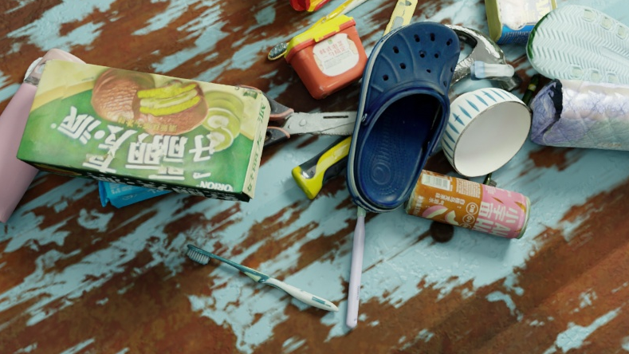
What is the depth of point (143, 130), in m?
0.754
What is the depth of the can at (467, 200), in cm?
89.6
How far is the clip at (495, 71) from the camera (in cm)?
94.7
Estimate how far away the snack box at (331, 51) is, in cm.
91.5
